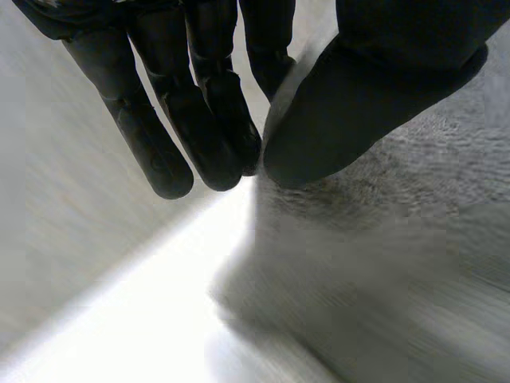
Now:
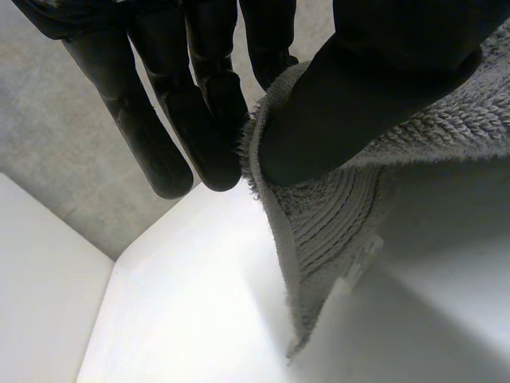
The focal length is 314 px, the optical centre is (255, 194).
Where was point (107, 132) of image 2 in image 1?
out of view
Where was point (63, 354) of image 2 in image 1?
out of view
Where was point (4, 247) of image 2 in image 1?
out of view
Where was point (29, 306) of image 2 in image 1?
out of view
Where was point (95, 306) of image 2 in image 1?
out of view
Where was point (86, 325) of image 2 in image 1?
out of view
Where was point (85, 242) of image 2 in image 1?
out of view
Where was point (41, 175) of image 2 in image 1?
out of view
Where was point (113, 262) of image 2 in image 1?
out of view
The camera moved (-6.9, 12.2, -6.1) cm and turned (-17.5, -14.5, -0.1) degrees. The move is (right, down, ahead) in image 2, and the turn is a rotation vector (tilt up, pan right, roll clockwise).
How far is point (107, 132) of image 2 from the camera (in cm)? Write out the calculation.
Same point in image 1: out of view, so can't triangulate
Estimated depth ≈ 63.3 cm
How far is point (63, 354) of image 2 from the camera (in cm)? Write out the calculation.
Same point in image 1: out of view, so can't triangulate
Estimated depth ≈ 41.9 cm
